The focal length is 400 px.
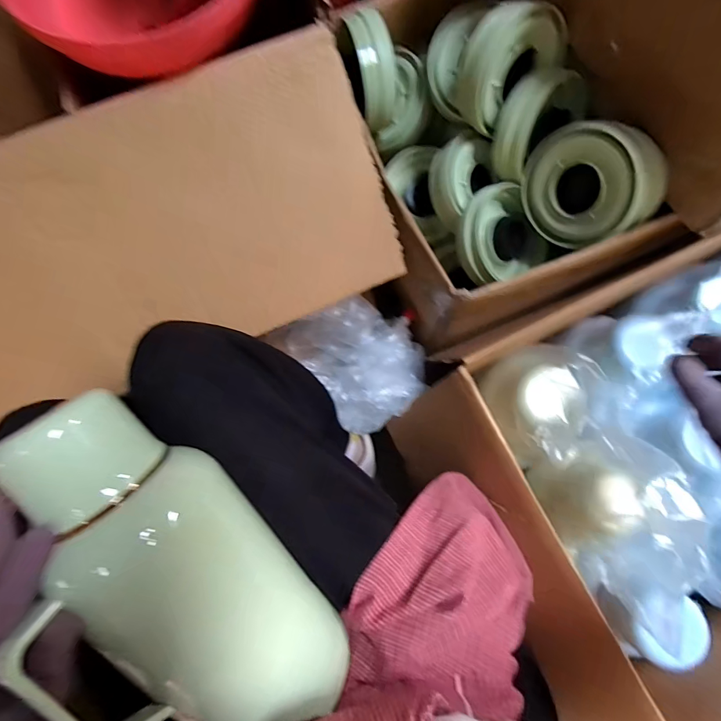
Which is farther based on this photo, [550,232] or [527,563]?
[550,232]

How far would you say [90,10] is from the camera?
0.375m

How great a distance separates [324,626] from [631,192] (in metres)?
0.511

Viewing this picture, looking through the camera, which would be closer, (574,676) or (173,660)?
(173,660)

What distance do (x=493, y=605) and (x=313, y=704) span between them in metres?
0.167

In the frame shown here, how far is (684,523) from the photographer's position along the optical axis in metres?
0.399

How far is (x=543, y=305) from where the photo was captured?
56.4cm

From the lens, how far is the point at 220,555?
0.286 meters

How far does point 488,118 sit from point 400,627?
0.549 meters

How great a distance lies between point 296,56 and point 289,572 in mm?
452

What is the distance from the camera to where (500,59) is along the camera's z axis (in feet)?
1.474

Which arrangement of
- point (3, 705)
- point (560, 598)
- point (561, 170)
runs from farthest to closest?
point (561, 170)
point (560, 598)
point (3, 705)

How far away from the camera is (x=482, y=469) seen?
0.476 m

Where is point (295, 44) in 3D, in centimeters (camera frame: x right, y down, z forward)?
(-5.9, -28.5, 36.2)

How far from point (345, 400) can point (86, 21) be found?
1.547ft

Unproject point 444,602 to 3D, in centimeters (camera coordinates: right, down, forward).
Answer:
(6.9, 19.7, 32.6)

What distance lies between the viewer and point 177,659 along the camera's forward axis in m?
0.259

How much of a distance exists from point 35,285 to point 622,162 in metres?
0.942

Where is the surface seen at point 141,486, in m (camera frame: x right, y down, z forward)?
(-0.142, 0.082, 0.260)

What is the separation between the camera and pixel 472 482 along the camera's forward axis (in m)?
0.486

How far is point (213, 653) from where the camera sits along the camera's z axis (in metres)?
0.270

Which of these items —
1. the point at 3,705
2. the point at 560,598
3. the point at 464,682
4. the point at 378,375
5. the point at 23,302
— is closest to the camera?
the point at 3,705
